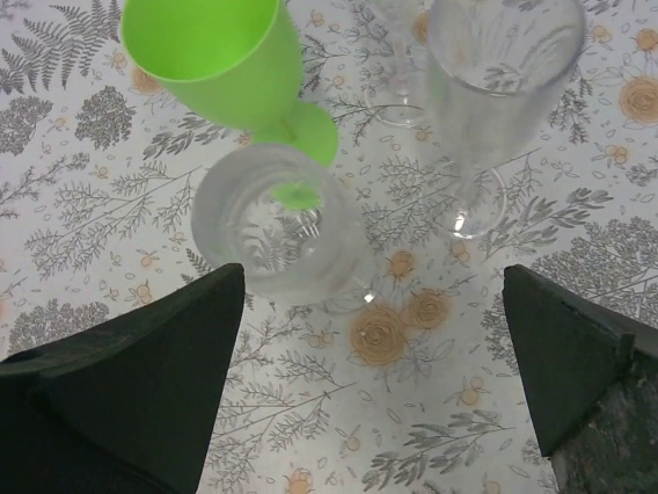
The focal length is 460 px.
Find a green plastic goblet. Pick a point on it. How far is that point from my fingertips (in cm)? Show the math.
Where the fingertips would meet: at (372, 277), depth ≈ 14.9 cm
Green plastic goblet: at (206, 24), depth ≈ 27.0 cm
Ahead = object depth - fingertip depth = 27.0 - 14.9 = 12.1 cm
Right of the fingertips ≈ -10.0 cm
Down from the fingertips ≈ -13.6 cm
Straight-line distance = √(ahead² + right² + down²) = √(12.1² + (-10.0)² + (-13.6)²) = 20.8 cm
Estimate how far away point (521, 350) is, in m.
0.131
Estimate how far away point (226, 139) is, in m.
0.393
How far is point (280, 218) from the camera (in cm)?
34.3
